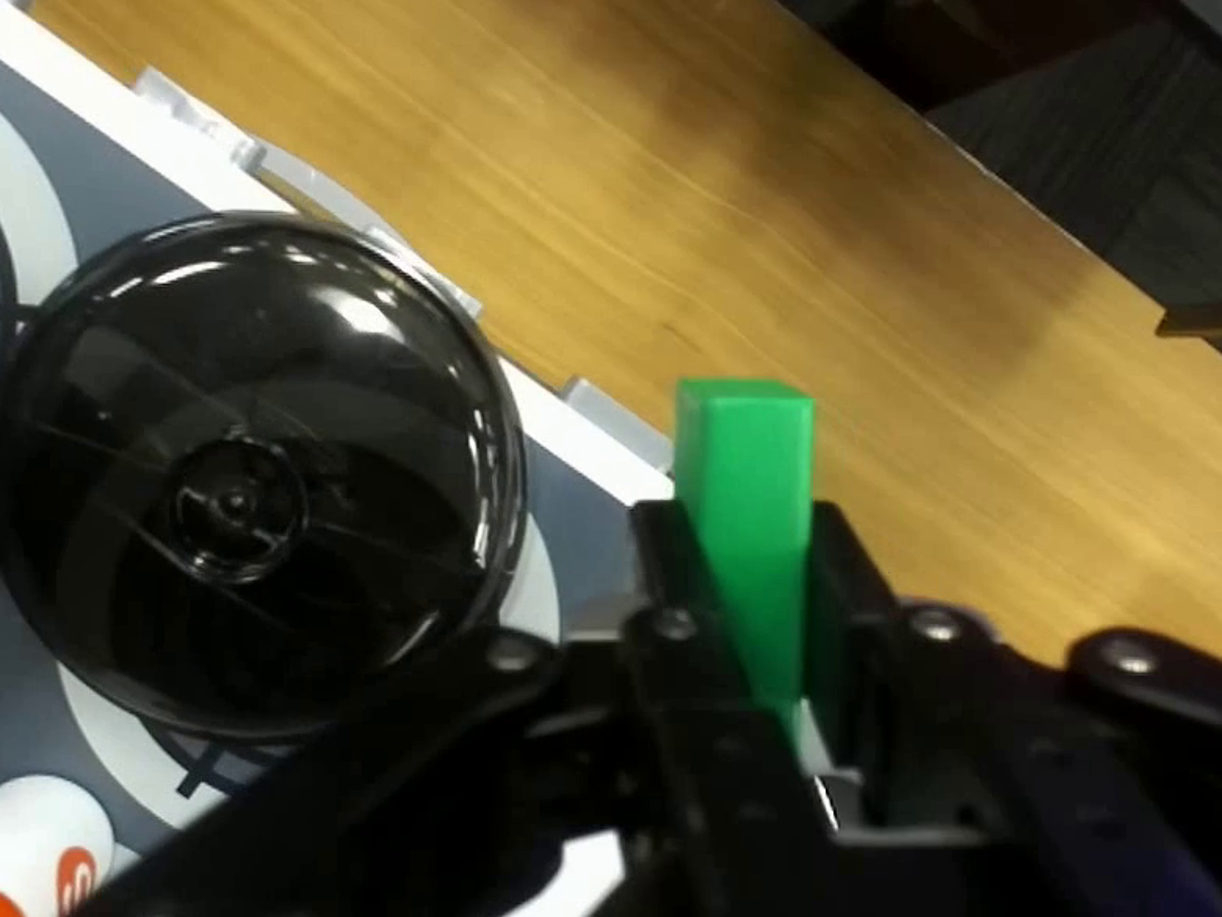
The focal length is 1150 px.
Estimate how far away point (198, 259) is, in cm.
24.8
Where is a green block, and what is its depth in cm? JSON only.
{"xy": [743, 417], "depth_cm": 15.5}
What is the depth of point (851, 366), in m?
0.792
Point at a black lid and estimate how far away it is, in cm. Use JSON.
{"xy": [256, 456], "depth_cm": 24.9}
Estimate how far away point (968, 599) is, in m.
0.823
